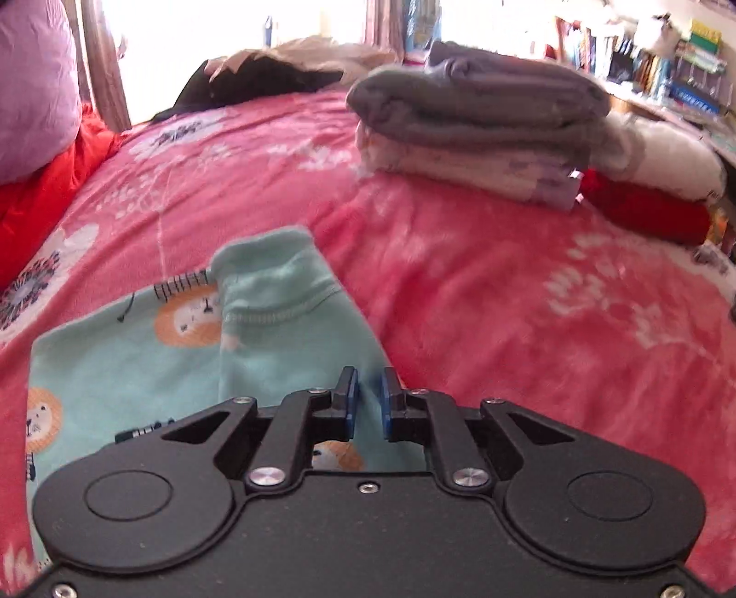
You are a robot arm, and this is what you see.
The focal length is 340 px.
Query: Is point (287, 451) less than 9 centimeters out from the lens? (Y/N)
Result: Y
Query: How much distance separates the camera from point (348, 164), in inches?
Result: Approximately 14 inches.
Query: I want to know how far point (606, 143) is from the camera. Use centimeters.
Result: 27 centimeters, roughly.
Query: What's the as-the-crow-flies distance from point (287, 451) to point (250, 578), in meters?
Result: Straight line: 0.03 meters.
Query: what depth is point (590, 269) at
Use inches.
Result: Point (590, 269) sits about 10 inches away.
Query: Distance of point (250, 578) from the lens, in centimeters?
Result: Point (250, 578) sits about 4 centimeters away.
